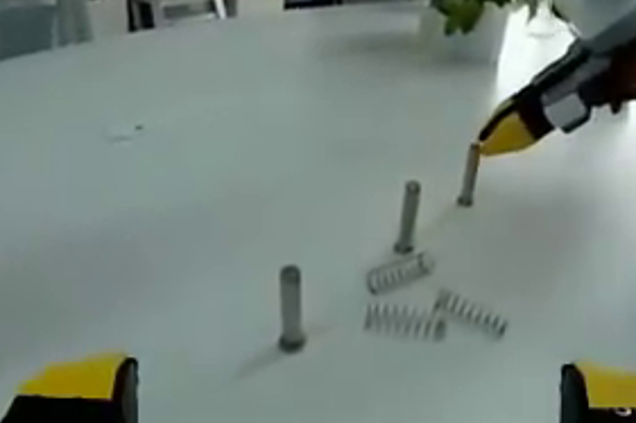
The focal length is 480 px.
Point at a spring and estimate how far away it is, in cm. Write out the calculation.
Pixel: (399, 320)
Opposite edges: (368, 313), (444, 328)
Apparent size = √((444 - 368)² + (328 - 313)²) = 77 px
True size ≈ 5.1 cm
Distance from the camera = focal length × true size / apparent size = 480 × 5.1 / 77 = 31.8 cm
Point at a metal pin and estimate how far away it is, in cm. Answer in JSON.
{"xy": [413, 188], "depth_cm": 34.6}
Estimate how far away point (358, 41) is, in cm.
104.9
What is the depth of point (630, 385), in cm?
8.5
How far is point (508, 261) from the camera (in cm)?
36.1
